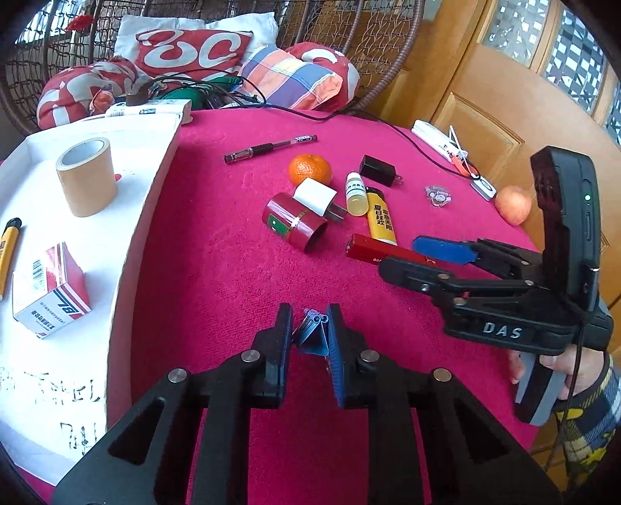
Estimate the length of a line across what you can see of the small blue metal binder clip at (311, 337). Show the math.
Real span ≈ 2.4 cm
Edges: (310, 354), (314, 309)
Span in pixels = √((314 - 310)² + (354 - 309)²) = 45 px
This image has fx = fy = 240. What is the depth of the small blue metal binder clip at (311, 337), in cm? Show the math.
Depth = focal length × real span / span in pixels = 240 × 2.4 / 45 = 12.8 cm
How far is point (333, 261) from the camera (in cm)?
17.8
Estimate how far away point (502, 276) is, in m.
0.14
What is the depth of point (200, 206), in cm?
17.4
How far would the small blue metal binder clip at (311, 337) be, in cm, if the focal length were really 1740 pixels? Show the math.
Depth = focal length × real span / span in pixels = 1740 × 2.4 / 45 = 92.8 cm
